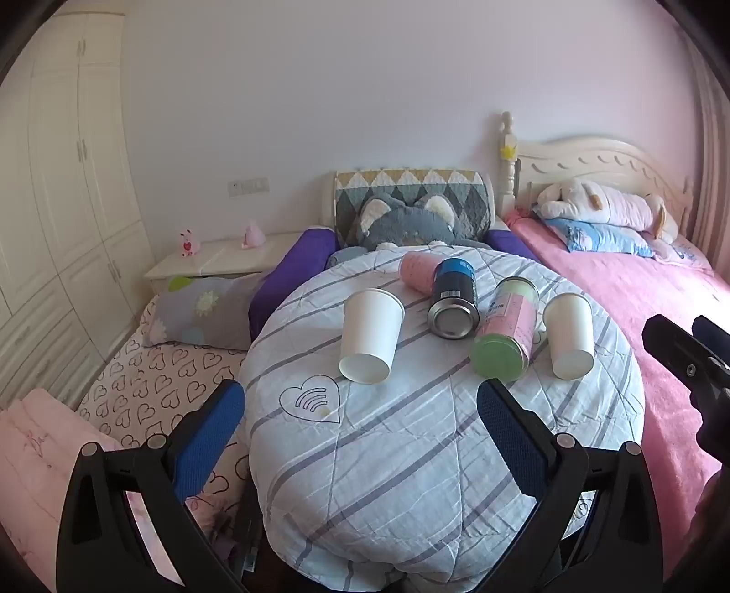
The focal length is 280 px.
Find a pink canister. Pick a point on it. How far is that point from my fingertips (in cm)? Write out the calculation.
Where the fingertips would meet: at (358, 374), depth: about 13.1 cm
Pink canister: at (419, 266), depth: about 41.0 cm
Forward = object depth - fingertip depth = 41.0 - 13.1 = 27.9 cm
Right of the fingertips: about 9.0 cm
Down from the fingertips: about -8.5 cm
Distance = sqrt(forward^2 + right^2 + down^2) = sqrt(27.9^2 + 9.0^2 + (-8.5)^2) = 30.5 cm
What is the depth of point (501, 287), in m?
0.333
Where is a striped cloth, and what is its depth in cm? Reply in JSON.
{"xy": [386, 480], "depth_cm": 19.7}
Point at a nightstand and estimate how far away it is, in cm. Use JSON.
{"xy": [219, 258], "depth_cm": 128.9}
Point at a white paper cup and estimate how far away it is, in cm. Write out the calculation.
Position in the image: (373, 314)
Opposite edges: (355, 381), (380, 289)
Size in pixels = sqrt((380 - 355)^2 + (381 - 289)^2) = 95 px
True size: about 10.6 cm
Distance = focal length * true size / size in pixels = 280 * 10.6 / 95 = 31.2 cm
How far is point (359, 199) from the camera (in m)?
1.127
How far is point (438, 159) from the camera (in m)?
1.155
